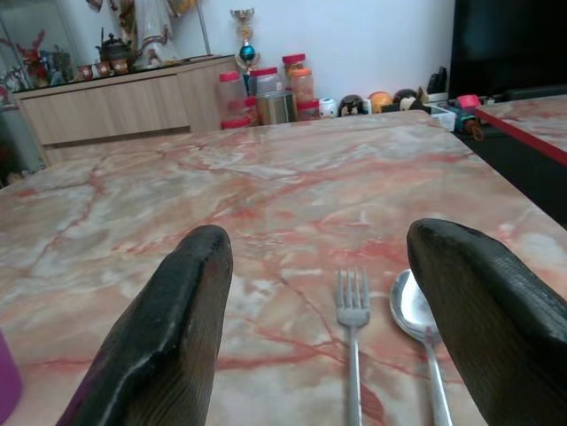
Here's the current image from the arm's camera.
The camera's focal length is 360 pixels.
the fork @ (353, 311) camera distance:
9.8 in.
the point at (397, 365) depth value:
8.1 in.
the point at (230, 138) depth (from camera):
31.5 in.
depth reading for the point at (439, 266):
3.3 in.
